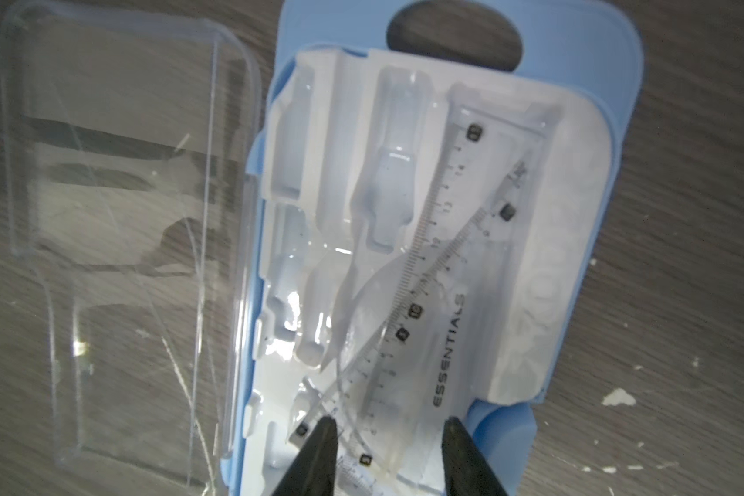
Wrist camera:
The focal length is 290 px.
the ruler at (446,317) separation from fingertips (mm)	39
